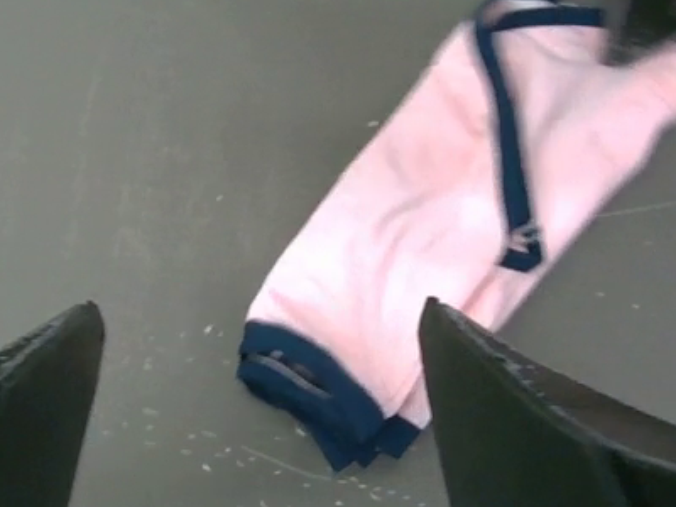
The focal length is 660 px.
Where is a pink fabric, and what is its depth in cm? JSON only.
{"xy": [409, 227], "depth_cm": 26.9}
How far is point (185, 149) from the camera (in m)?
0.28
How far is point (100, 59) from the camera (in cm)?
28.2
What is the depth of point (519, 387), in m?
0.10
